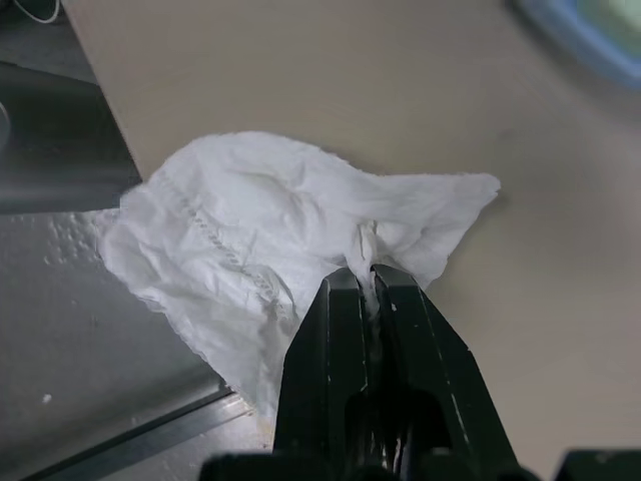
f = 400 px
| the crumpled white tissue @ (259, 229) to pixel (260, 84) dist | 4.2 cm |
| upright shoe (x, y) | upright shoe not visible |
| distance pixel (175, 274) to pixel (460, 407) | 7.9 cm |
